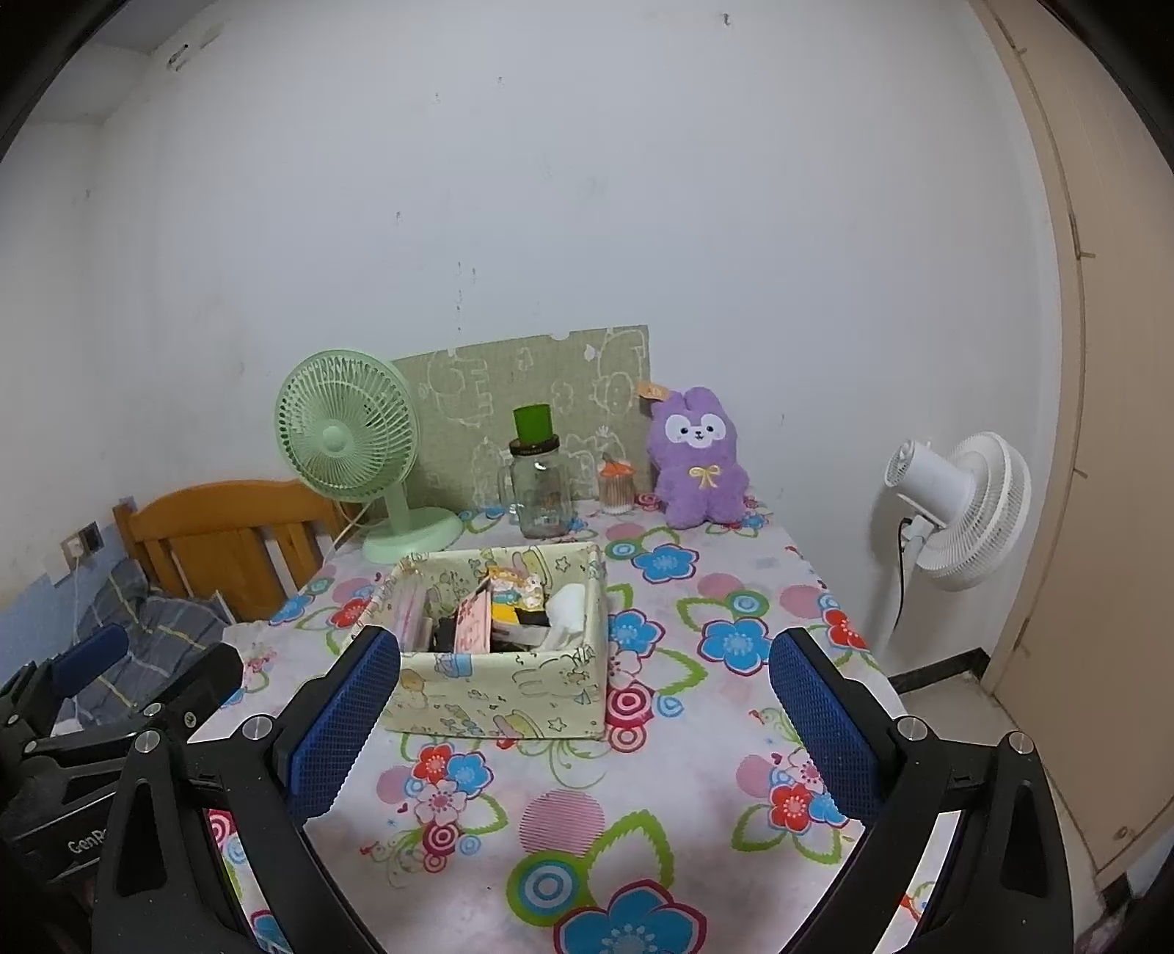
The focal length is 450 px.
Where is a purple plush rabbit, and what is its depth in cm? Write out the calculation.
Position in the image: (703, 481)
Endpoints: (656, 465), (735, 451)
Size in pixels = √((735 − 656)² + (465 − 451)²) = 80 px
True size ≈ 12.0 cm
Depth = focal length × true size / size in pixels = 450 × 12.0 / 80 = 67.5 cm
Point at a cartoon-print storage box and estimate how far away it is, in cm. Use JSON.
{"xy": [446, 693], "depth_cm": 29.8}
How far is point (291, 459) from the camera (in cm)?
54.1
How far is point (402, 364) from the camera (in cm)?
70.2
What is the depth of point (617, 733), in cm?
32.2
